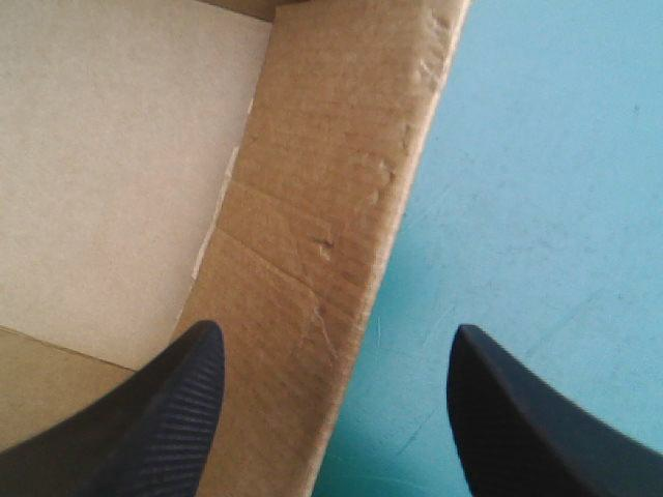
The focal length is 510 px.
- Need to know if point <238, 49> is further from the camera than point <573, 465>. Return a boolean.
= True
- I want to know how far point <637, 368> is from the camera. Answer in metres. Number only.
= 0.238
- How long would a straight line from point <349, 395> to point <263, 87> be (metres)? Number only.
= 0.147
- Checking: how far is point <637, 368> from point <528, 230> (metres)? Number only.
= 0.081
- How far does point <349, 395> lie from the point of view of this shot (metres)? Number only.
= 0.241
